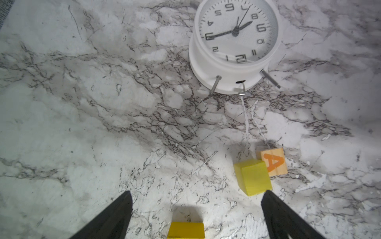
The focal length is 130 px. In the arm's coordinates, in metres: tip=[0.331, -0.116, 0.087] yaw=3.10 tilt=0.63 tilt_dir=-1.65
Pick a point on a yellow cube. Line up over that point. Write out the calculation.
Yellow cube: at (252, 176)
Going straight down, the gripper lands at: (193, 174)
Offset right in the image ≈ 0.066 m
Offset up in the image ≈ 0.003 m
Image right, in the arm's axes = (cos(yaw), sin(yaw)) = (cos(3.10), sin(3.10)) = (-0.999, 0.042)
Image up, in the arm's axes = (-sin(yaw), cos(yaw)) = (-0.042, -0.999)
Move = offset right · image right + offset up · image up = 0.066 · (-0.999, 0.042) + 0.003 · (-0.042, -0.999) = (-0.066, 0.000) m
New position = tip + move = (0.331, -0.116) + (-0.066, 0.000) = (0.265, -0.116) m
Length of the move = √((-0.066)² + 0.000²) = 0.066 m
Lined up already (within 0.02 m)? 0.066 ≥ 0.02, so no
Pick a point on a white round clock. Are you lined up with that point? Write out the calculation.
White round clock: at (232, 45)
Going straight down, the gripper lands at: (193, 174)
Offset right in the image ≈ 0.046 m
Offset up in the image ≈ 0.145 m
Image right, in the arm's axes = (cos(yaw), sin(yaw)) = (cos(3.10), sin(3.10)) = (-0.999, 0.042)
Image up, in the arm's axes = (-sin(yaw), cos(yaw)) = (-0.042, -0.999)
Move = offset right · image right + offset up · image up = 0.046 · (-0.999, 0.042) + 0.145 · (-0.042, -0.999) = (-0.052, -0.143) m
New position = tip + move = (0.331, -0.116) + (-0.052, -0.143) = (0.279, -0.259) m
Length of the move = √((-0.052)² + (-0.143)²) = 0.152 m
Lined up (within 0.02 m)? 0.152 ≥ 0.02, so no
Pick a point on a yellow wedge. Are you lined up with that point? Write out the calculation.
Yellow wedge: at (185, 229)
Going straight down, the gripper lands at: (193, 174)
Offset right in the image ≈ -0.010 m
Offset up in the image ≈ -0.054 m
Image right, in the arm's axes = (cos(yaw), sin(yaw)) = (cos(3.10), sin(3.10)) = (-0.999, 0.042)
Image up, in the arm's axes = (-sin(yaw), cos(yaw)) = (-0.042, -0.999)
Move = offset right · image right + offset up · image up = -0.010 · (-0.999, 0.042) + (-0.054) · (-0.042, -0.999) = (0.012, 0.054) m
New position = tip + move = (0.331, -0.116) + (0.012, 0.054) = (0.343, -0.062) m
Length of the move = √(0.012² + 0.054²) = 0.055 m
Lined up (within 0.02 m)? 0.055 ≥ 0.02, so no
